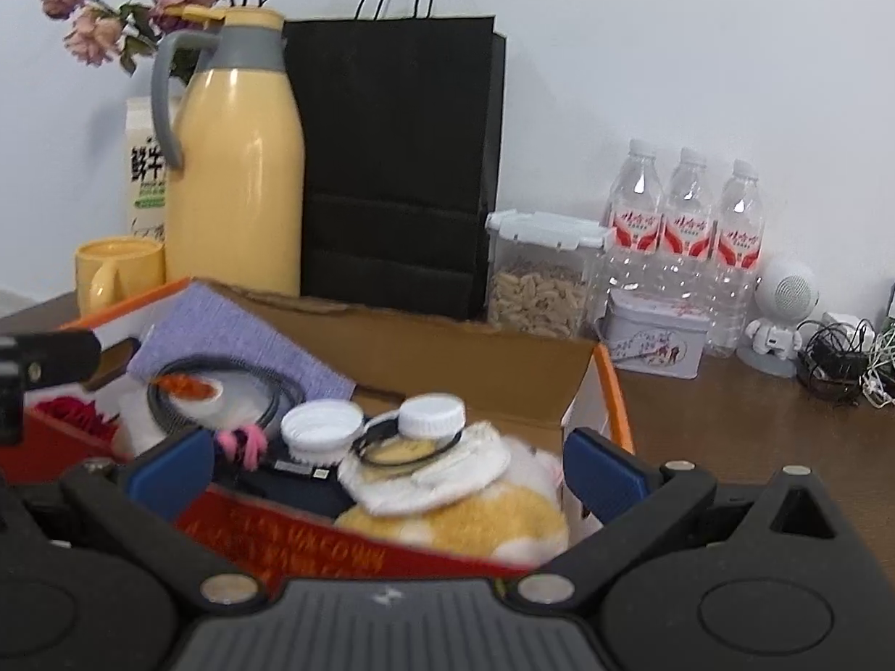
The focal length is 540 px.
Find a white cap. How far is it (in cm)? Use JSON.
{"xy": [435, 416], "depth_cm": 23.2}
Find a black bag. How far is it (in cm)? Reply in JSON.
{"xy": [398, 102], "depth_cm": 53.5}
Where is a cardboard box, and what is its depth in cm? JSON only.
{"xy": [524, 383], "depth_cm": 37.6}
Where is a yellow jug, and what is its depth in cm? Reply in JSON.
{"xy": [234, 148], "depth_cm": 45.5}
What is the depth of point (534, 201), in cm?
62.2
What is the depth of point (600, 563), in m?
0.060
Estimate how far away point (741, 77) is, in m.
0.495
